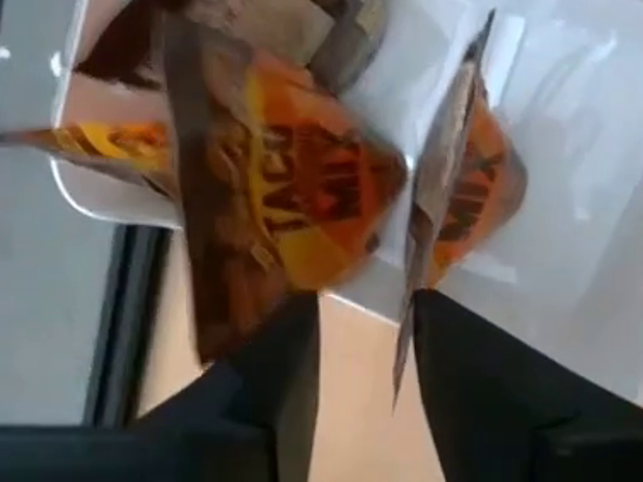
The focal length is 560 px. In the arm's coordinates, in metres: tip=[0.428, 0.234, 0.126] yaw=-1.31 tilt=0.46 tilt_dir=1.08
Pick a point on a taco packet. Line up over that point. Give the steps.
Taco packet: pixel (486, 195)
Spot straight below the gripper: (443, 261)
Gap right in the picture ≈ 0.019 m
Gap up in the picture ≈ 0.026 m
Picture right, in the arm's axes = (cos(yaw), sin(yaw)) = (cos(-1.31), sin(-1.31)) = (0.258, -0.966)
Picture up, in the arm's axes = (-sin(yaw), cos(yaw)) = (0.966, 0.258)
Move = gap right · picture right + gap up · picture up = 0.019 · (0.258, -0.966) + 0.026 · (0.966, 0.258) = (0.030, -0.012) m
Target = tip + move = (0.428, 0.234) + (0.030, -0.012) = (0.458, 0.222) m
Length of the move = √(0.030² + (-0.012)²) = 0.032 m
Already lined up (within 0.02 m)? 0.032 ≥ 0.02, so no
